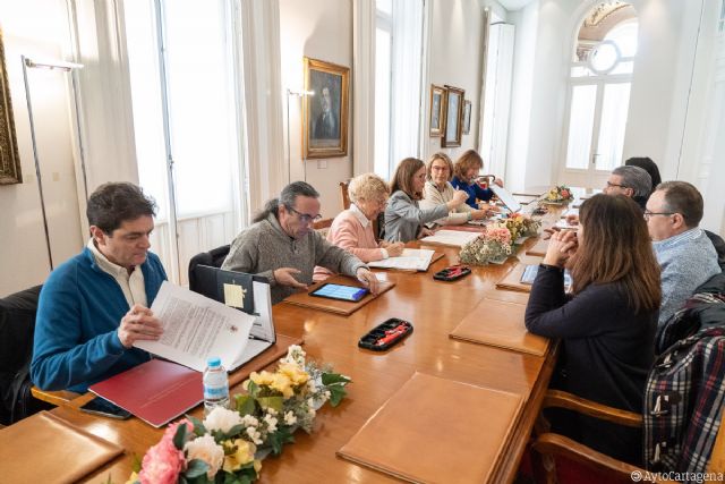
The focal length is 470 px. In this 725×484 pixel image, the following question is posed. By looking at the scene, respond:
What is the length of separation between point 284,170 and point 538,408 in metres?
3.49

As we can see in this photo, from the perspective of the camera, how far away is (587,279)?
1.65m

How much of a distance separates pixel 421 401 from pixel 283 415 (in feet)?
1.23

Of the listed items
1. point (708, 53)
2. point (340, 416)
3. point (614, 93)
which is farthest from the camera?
point (614, 93)

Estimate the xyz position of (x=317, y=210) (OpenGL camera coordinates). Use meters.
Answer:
(-0.21, 0.15, -2.24)

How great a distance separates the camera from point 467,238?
3.39m

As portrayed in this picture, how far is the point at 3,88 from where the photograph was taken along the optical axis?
246 centimetres

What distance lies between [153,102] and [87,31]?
0.78 metres

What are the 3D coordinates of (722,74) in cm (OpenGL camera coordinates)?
(434, 202, -569)

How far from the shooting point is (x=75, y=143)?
284cm

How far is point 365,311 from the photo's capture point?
1.97m

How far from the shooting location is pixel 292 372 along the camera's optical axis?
1.09m

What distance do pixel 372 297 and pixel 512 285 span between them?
28.1 inches

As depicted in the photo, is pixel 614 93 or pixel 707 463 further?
pixel 614 93

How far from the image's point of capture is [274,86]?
13.6 feet

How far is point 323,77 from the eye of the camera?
496 cm

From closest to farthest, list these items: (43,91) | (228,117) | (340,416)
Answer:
1. (340,416)
2. (43,91)
3. (228,117)

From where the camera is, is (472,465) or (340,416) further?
(340,416)

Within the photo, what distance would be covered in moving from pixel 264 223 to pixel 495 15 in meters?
9.14

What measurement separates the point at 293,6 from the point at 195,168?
185cm

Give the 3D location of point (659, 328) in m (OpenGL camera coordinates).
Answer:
(1.31, -0.38, -2.08)

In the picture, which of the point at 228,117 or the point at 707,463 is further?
the point at 228,117

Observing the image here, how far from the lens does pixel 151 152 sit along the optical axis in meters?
3.58
